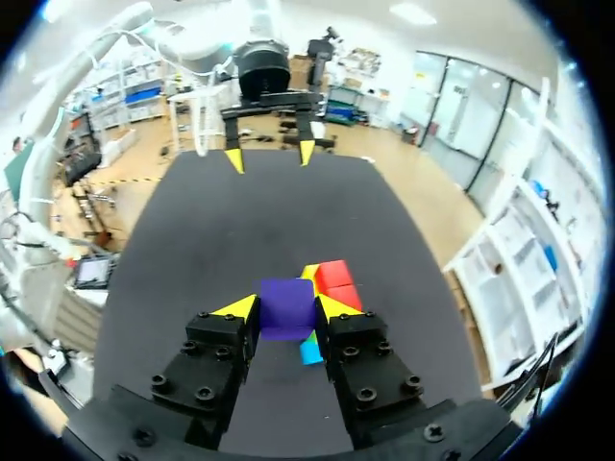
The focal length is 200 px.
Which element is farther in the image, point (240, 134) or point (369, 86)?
point (369, 86)

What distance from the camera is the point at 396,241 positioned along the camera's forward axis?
41.8 cm

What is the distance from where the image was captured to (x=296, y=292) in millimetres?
106

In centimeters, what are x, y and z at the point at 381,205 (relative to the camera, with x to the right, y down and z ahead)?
(23.3, -4.8, 50.8)

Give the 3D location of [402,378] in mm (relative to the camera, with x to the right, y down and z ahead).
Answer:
(34, 48, 42)

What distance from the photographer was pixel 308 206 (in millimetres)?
457

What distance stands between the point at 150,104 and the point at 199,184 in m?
4.40

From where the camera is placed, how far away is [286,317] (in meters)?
0.10

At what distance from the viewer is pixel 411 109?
3794mm

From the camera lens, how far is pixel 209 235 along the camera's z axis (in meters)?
0.36

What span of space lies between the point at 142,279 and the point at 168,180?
11.81 inches

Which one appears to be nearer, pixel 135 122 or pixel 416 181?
pixel 416 181

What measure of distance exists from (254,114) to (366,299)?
0.34 meters

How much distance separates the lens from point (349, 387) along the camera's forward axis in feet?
0.14

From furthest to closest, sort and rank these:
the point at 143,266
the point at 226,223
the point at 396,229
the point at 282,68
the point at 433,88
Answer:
1. the point at 433,88
2. the point at 396,229
3. the point at 226,223
4. the point at 143,266
5. the point at 282,68

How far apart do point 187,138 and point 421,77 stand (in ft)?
16.79

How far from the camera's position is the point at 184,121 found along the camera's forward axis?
271.5 centimetres

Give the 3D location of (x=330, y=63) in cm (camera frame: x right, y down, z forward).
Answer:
(75.8, -333.1, 322.9)

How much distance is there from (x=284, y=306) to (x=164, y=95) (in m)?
4.38

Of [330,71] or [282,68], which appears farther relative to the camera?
[330,71]

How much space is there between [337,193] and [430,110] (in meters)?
4.68

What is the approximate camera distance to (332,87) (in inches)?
132.42

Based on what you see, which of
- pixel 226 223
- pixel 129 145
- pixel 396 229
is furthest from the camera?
pixel 129 145
